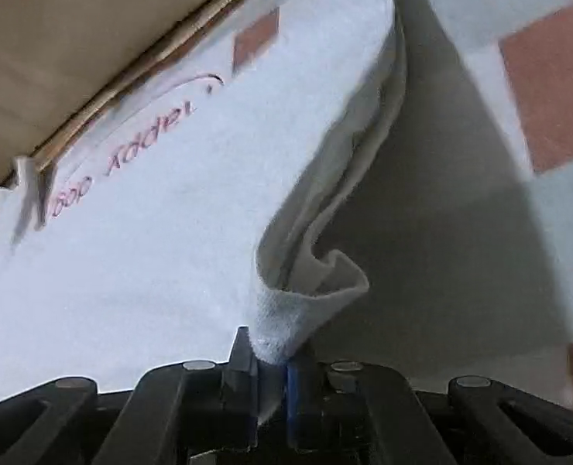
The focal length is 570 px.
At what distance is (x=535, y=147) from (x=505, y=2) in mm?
78

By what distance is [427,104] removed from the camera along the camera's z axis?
0.792 feet

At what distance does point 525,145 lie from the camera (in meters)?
0.20

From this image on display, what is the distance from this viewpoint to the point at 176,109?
412mm

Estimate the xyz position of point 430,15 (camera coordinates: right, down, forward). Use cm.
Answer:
(7.0, -10.4, 25.9)

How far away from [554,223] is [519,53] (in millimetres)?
78

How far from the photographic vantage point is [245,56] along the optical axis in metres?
0.38

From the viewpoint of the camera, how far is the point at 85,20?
0.50 meters

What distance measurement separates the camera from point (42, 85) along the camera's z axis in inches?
23.10

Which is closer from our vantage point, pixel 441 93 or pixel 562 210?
pixel 562 210

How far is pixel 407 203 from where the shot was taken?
229 millimetres

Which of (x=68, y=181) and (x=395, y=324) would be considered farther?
(x=68, y=181)

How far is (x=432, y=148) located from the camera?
231 millimetres

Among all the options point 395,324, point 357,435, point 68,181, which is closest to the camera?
point 357,435

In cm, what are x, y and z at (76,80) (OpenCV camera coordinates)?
(-22.6, -16.3, 57.6)

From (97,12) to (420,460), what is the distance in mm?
522

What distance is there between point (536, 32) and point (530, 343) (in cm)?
12.7

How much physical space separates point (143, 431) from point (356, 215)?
0.18 m

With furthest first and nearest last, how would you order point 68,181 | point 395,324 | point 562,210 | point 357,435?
point 68,181 > point 395,324 > point 562,210 > point 357,435

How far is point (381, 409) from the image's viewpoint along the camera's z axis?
84 mm

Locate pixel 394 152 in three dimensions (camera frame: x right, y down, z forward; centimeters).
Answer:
(4.7, -3.4, 24.5)

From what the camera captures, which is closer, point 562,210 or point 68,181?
point 562,210

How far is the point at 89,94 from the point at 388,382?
58.1cm
